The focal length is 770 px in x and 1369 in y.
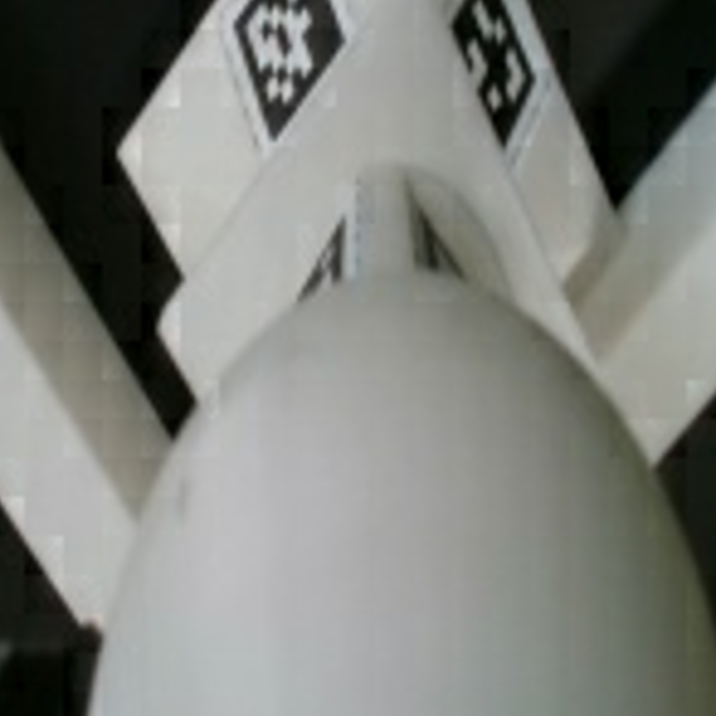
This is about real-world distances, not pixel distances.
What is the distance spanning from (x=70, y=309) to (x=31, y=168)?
0.022 metres

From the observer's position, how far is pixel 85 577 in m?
0.176

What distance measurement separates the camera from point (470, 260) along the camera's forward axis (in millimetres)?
126

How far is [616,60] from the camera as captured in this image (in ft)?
0.612

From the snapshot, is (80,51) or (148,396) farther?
(148,396)

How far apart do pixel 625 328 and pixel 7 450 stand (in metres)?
0.136

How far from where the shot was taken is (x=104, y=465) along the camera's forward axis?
0.176 metres

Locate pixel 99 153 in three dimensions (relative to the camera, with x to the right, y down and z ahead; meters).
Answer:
(-0.063, -0.028, 0.186)

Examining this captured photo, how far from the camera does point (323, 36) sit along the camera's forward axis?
0.162 metres

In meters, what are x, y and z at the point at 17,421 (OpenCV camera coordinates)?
(-0.074, 0.008, 0.168)

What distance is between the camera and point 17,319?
0.168 metres

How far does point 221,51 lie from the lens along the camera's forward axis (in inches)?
6.79

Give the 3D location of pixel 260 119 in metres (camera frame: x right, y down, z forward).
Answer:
(-0.021, -0.029, 0.167)

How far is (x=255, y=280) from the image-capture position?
13.0 centimetres

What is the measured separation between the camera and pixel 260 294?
130 mm

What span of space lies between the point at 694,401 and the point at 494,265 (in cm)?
7.1

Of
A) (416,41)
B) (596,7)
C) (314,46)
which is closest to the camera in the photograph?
(416,41)

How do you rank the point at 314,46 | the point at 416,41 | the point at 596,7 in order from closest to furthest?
the point at 416,41 < the point at 314,46 < the point at 596,7

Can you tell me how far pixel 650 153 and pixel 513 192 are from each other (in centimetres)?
8.2

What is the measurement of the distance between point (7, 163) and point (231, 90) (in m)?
0.057

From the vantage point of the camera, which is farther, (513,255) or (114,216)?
(114,216)

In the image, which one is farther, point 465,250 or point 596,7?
point 596,7
